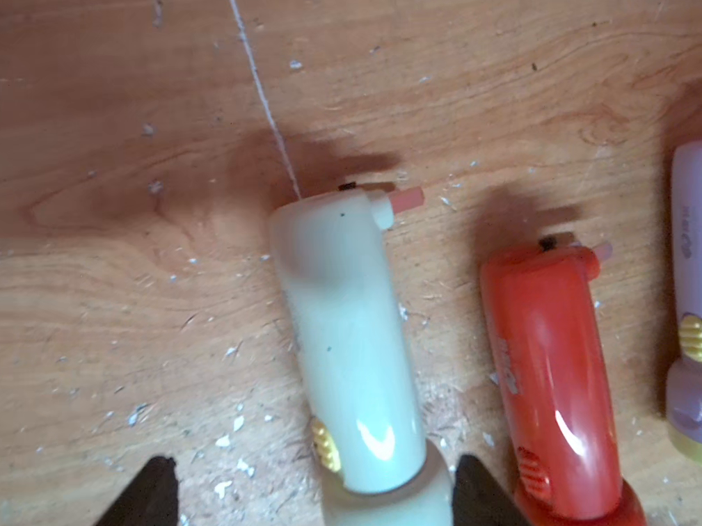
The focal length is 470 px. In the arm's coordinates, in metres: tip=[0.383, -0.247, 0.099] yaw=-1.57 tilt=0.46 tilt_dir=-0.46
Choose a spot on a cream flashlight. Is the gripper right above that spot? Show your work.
Cream flashlight: pixel (350, 344)
Going straight down, the gripper lands at: (264, 347)
Error right in the picture: about 0.023 m
Error up in the picture: about 0.010 m
Picture right, in the arm's axes = (cos(yaw), sin(yaw)) = (cos(-1.57), sin(-1.57)) = (0.001, -1.000)
Picture up, in the arm's axes = (-sin(yaw), cos(yaw)) = (1.000, 0.001)
Move = error right * picture right + error up * picture up = 0.023 * (0.001, -1.000) + 0.010 * (1.000, 0.001) = (0.010, -0.023) m
New position = tip + move = (0.383, -0.247) + (0.010, -0.023) = (0.393, -0.270) m
Length of the move = sqrt(0.010^2 + (-0.023)^2) = 0.025 m
Lined up (within 0.02 m)? 0.025 >= 0.02, so no
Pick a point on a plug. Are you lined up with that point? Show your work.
Plug: pixel (404, 198)
Going straight down, the gripper lands at: (264, 347)
Error right in the picture: about 0.050 m
Error up in the picture: about 0.051 m
Picture right, in the arm's axes = (cos(yaw), sin(yaw)) = (cos(-1.57), sin(-1.57)) = (0.001, -1.000)
Picture up, in the arm's axes = (-sin(yaw), cos(yaw)) = (1.000, 0.001)
Move = error right * picture right + error up * picture up = 0.050 * (0.001, -1.000) + 0.051 * (1.000, 0.001) = (0.051, -0.050) m
New position = tip + move = (0.383, -0.247) + (0.051, -0.050) = (0.434, -0.297) m
Length of the move = sqrt(0.051^2 + (-0.050)^2) = 0.071 m
Lined up (within 0.02 m)? 0.071 >= 0.02, so no
